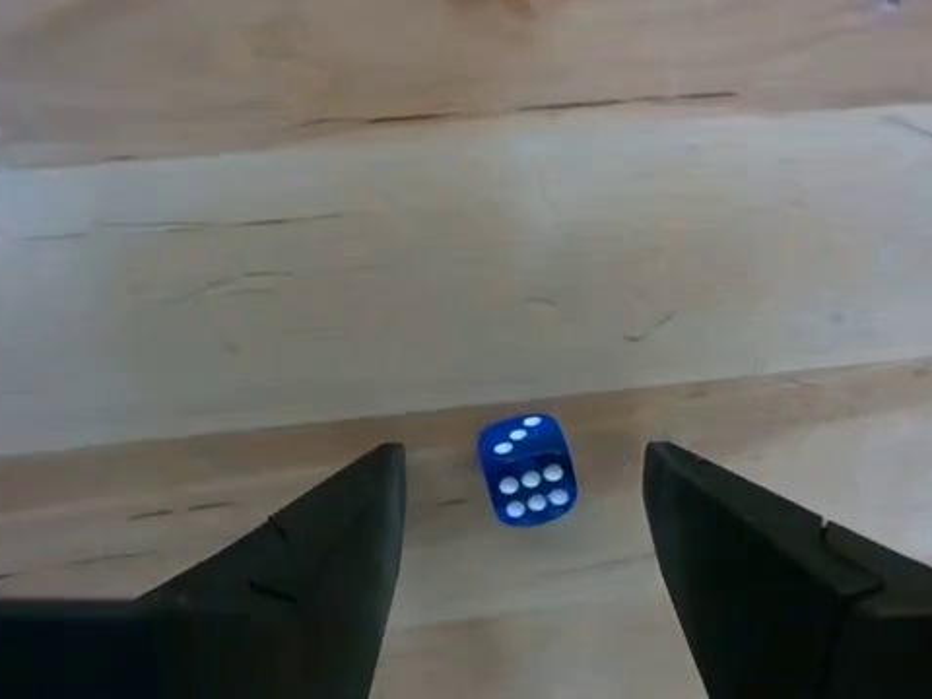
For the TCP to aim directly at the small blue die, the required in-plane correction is 0.002 m left and 0.007 m up.
